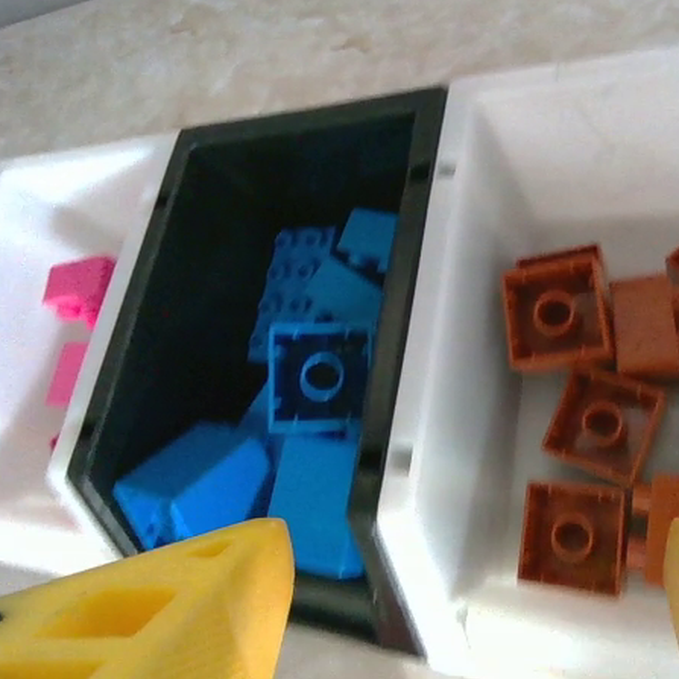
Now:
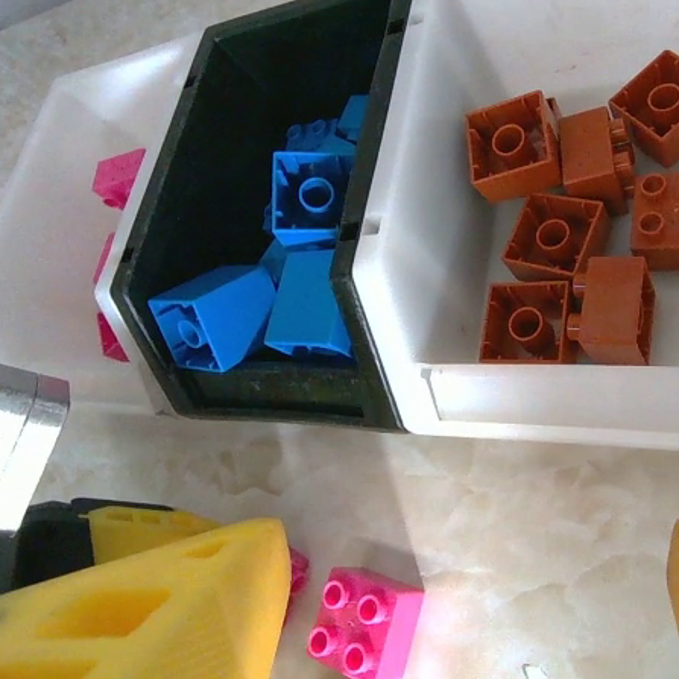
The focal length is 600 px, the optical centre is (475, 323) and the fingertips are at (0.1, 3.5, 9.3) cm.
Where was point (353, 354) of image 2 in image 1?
[368, 582]
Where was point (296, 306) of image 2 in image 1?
[299, 513]
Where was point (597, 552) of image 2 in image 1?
out of view
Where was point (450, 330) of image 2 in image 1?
[481, 532]
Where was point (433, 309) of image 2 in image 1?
[465, 523]
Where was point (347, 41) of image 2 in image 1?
[352, 156]
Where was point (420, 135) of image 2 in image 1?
[453, 329]
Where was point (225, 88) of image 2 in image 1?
[204, 202]
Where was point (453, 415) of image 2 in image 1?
[486, 648]
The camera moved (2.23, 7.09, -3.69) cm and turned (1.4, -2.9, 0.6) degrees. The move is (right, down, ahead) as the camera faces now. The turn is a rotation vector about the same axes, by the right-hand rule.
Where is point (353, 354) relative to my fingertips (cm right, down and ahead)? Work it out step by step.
Match in image 1: (368, 582)
Lens distortion: small
Corrected for the turn = (368, 582) rotated by (-1.4, 2.9, -0.6) degrees = (401, 598)
Parallax in y = 598 - 354 = 244 px
Pixels from centre = 598 - 323 = 275 px
Depth = (focal length * move down - pixels from centre * move ahead) / parallax = (600 * 7.09 - 275 * (-3.69)) / 244 = (4254 - (-1014.75)) / 244 = 5268.75 / 244 = 21.6 cm
Right of the camera = (x - centre x) * depth / focal length = (353 - 475) * 21.6 / 600 = -4.4 cm
Down from the camera = (y - centre y) * depth / focal length = (354 - 323) * 21.6 / 600 = 1.1 cm
From the fingertips = (right, down, depth) - fingertips = (-4.4, 1.1, 21.6) - (0.1, 3.5, 9.3) = (-4.5, -2.4, 12.3) cm
Between the fingers? no
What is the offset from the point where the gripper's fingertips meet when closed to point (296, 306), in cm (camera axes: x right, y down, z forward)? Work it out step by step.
Match in image 1: (299, 513)
Lens distortion: small
Corrected for the turn = (299, 513) rotated by (-1.4, 2.9, -0.6) degrees = (332, 528)
Parallax in y = 528 - 306 = 222 px
Pixels from centre = 528 - 323 = 205 px
Depth = (focal length * move down - pixels from centre * move ahead) / parallax = (600 * 7.09 - 205 * (-3.69)) / 222 = (4254 - (-756.45)) / 222 = 5010.45 / 222 = 22.6 cm
Right of the camera = (x - centre x) * depth / focal length = (296 - 475) * 22.6 / 600 = -6.7 cm
Down from the camera = (y - centre y) * depth / focal length = (306 - 323) * 22.6 / 600 = -0.6 cm
From the fingertips = (right, down, depth) - fingertips = (-6.7, -0.6, 22.6) - (0.1, 3.5, 9.3) = (-6.8, -4.1, 13.3) cm
Between the fingers? no
